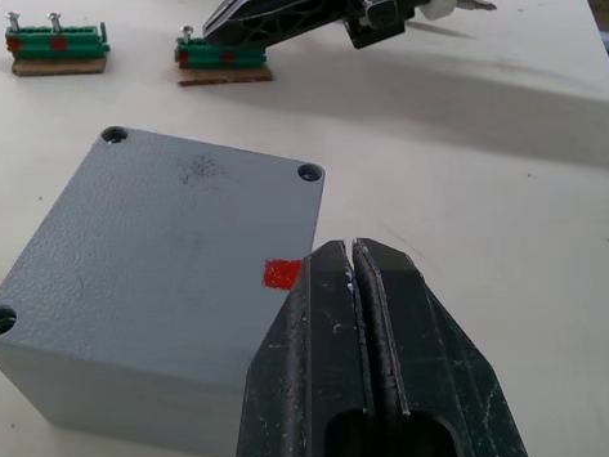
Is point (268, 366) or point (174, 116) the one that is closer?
point (268, 366)

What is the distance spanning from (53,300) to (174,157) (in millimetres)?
55

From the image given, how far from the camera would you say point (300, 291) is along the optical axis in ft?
0.25

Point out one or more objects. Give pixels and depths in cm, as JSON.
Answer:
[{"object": "lid", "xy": [153, 236], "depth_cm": 13.4}]

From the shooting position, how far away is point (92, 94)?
0.25 meters

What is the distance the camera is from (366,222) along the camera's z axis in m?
0.22

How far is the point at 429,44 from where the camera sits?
329 millimetres

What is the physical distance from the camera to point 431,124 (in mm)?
273

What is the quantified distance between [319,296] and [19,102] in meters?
0.23

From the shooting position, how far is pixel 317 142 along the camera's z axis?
251 millimetres

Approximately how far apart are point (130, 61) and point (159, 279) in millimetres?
190

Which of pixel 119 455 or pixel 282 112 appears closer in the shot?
pixel 119 455

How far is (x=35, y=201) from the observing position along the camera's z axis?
20.9 centimetres

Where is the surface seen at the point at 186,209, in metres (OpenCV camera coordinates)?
(-0.033, -0.005, 0.141)

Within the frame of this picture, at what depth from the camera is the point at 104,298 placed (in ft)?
0.40

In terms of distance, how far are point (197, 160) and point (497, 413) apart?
0.383 feet

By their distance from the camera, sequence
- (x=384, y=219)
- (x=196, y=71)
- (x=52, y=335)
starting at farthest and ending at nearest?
(x=196, y=71), (x=384, y=219), (x=52, y=335)

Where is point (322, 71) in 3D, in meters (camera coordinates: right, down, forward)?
(0.010, -0.090, 0.291)
